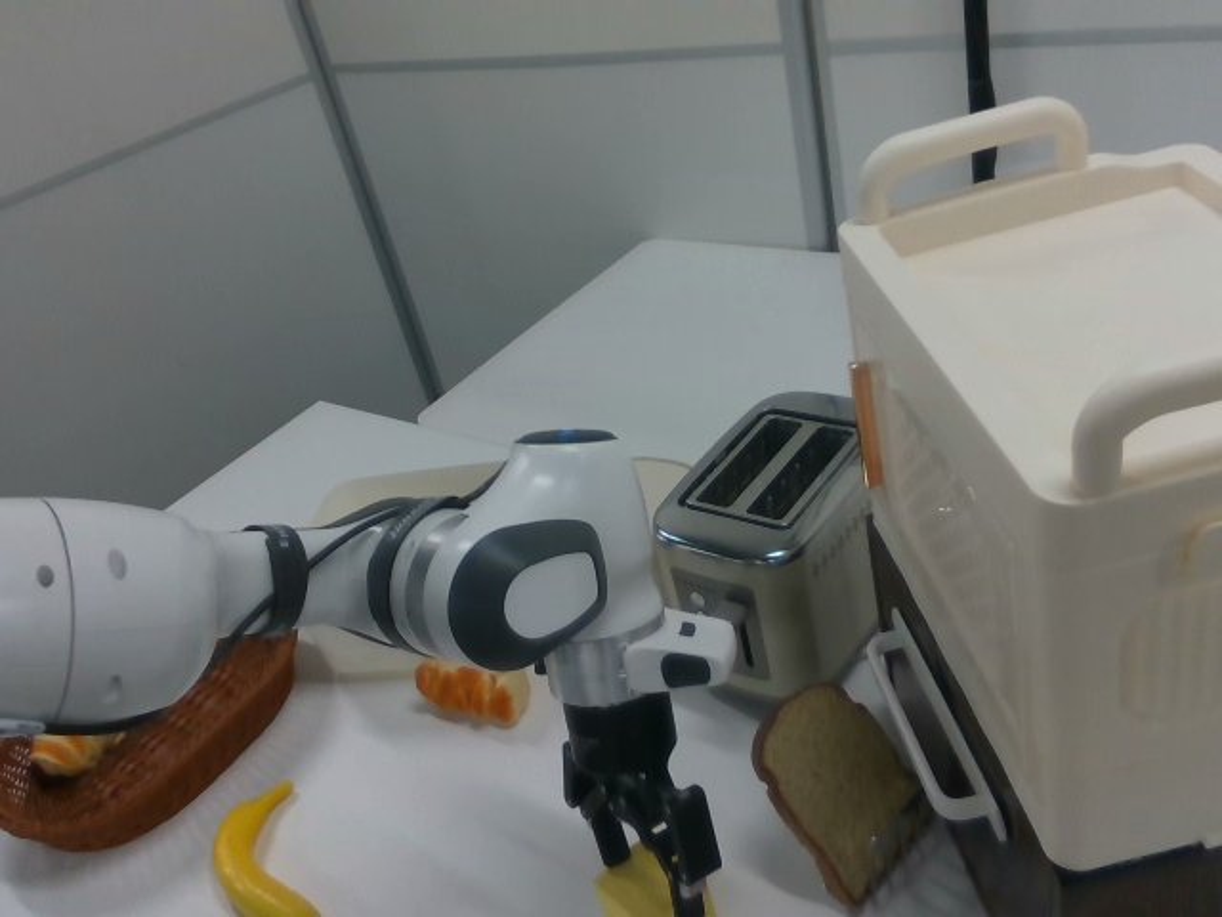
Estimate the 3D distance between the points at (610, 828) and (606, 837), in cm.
0.7
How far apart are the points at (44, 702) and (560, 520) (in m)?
0.31
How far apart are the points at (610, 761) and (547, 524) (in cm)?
18.2
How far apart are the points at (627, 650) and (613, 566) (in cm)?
5.7
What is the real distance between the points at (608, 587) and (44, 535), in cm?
34.3
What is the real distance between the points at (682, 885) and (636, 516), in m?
0.26
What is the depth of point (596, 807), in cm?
84.2
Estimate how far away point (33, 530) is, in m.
0.52
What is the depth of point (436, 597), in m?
0.68
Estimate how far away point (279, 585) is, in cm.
70.4
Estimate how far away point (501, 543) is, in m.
0.68
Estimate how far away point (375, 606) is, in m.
0.73
